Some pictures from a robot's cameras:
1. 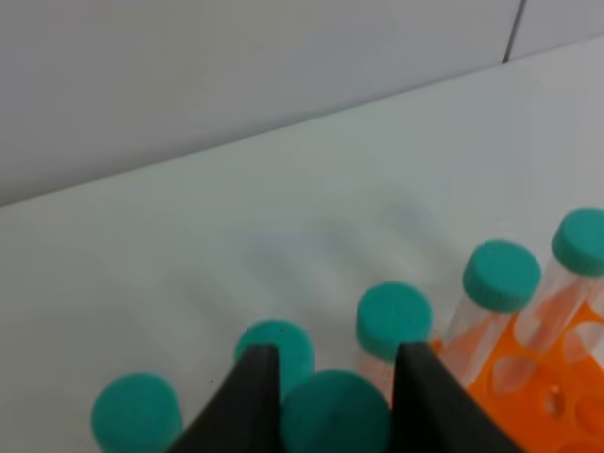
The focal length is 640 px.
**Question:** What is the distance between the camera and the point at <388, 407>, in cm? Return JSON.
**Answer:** {"result_cm": 11.2}

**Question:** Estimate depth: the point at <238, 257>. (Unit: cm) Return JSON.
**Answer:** {"result_cm": 34.3}

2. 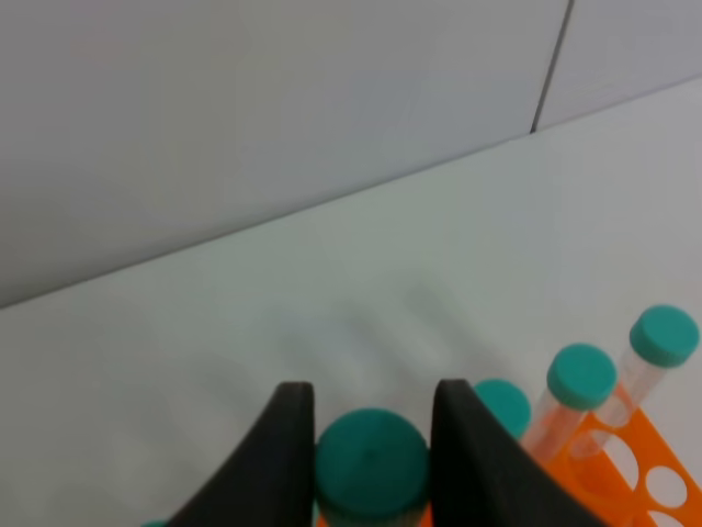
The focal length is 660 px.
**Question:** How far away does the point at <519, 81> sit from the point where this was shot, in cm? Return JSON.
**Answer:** {"result_cm": 47.1}

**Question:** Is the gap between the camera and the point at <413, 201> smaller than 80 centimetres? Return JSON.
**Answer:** {"result": true}

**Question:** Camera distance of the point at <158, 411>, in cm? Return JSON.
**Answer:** {"result_cm": 34.5}

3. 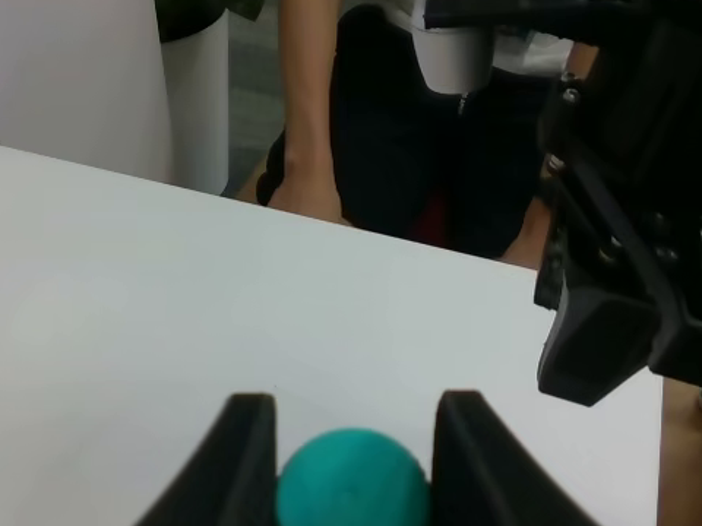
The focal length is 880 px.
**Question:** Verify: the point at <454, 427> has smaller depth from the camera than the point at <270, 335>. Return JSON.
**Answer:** {"result": true}

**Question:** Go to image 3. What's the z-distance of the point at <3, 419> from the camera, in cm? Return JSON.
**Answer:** {"result_cm": 44.8}

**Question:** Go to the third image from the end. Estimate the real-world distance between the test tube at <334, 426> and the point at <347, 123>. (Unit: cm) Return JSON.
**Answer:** {"result_cm": 33.2}

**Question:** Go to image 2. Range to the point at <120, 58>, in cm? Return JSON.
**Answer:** {"result_cm": 31.9}

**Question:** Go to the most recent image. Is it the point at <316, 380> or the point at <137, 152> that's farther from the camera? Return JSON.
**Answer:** {"result": "point at <137, 152>"}

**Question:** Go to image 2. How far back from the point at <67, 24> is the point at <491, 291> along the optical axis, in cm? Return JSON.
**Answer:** {"result_cm": 10.6}

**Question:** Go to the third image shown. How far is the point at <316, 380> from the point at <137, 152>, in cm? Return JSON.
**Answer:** {"result_cm": 62.2}

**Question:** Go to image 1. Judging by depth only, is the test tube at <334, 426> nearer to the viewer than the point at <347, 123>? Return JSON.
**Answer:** {"result": true}

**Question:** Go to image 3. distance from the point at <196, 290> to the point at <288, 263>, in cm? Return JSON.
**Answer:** {"result_cm": 6.1}

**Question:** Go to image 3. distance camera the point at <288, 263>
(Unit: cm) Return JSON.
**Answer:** {"result_cm": 55.7}

